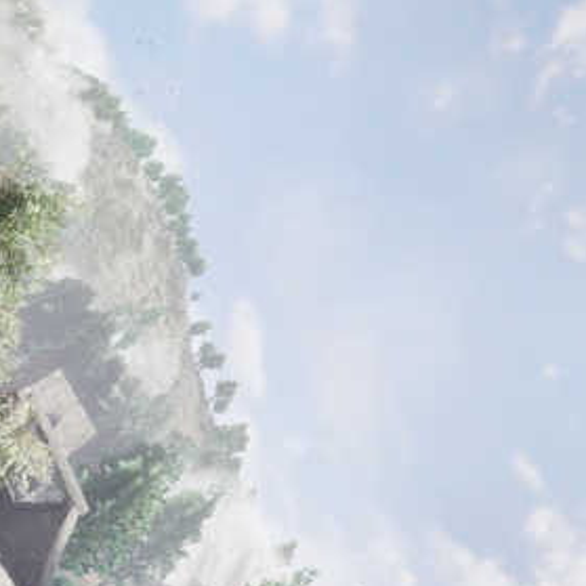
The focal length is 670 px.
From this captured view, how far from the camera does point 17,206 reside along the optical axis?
19.1 feet

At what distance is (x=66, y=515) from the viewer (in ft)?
93.3

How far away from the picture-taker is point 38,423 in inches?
1092

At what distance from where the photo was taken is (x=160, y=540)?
212 feet

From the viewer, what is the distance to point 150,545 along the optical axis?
6469 centimetres

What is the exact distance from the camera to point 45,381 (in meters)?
53.2

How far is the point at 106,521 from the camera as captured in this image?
35.0 meters
